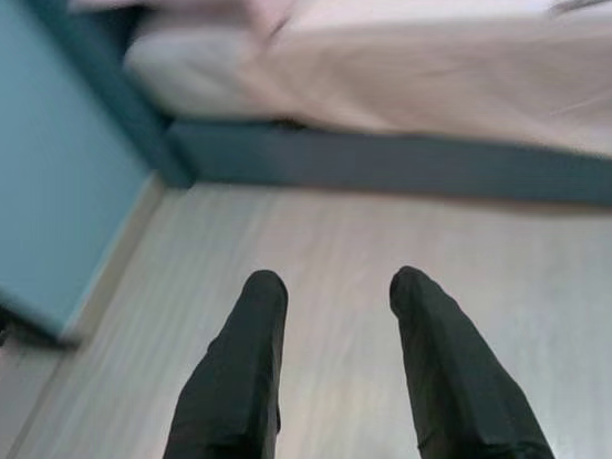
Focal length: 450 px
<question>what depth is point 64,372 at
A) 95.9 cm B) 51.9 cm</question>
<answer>A) 95.9 cm</answer>
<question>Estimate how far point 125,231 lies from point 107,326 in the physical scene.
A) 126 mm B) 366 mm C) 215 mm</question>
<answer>C) 215 mm</answer>
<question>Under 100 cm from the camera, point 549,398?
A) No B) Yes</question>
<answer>B) Yes</answer>
